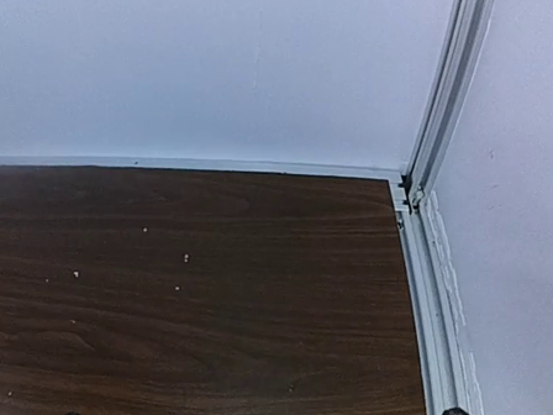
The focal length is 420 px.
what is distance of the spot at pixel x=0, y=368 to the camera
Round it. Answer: roughly 30 cm
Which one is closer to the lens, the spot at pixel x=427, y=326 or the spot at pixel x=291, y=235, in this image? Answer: the spot at pixel x=427, y=326
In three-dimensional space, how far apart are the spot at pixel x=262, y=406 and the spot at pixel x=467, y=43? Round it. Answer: roughly 38 cm
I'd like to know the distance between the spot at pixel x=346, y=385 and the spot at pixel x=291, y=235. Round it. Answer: roughly 17 cm
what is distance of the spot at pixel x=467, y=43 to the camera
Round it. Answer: roughly 37 cm
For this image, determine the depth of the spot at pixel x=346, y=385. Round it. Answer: roughly 32 cm
